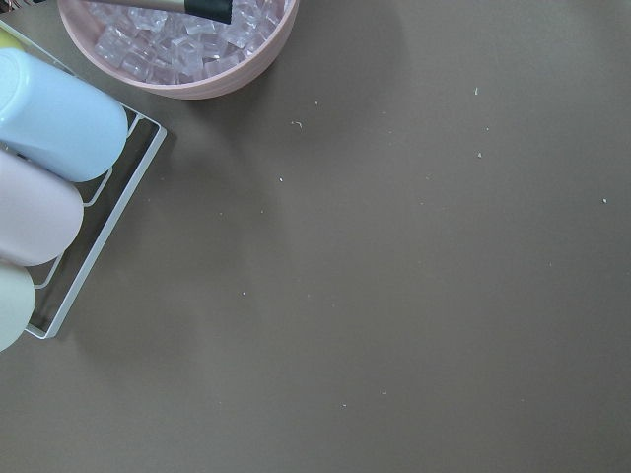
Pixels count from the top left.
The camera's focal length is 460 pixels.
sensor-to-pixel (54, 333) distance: 432 mm
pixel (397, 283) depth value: 411 mm
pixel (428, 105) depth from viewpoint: 423 mm
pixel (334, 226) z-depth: 421 mm
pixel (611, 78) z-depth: 410 mm
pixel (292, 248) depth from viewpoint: 422 mm
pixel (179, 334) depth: 424 mm
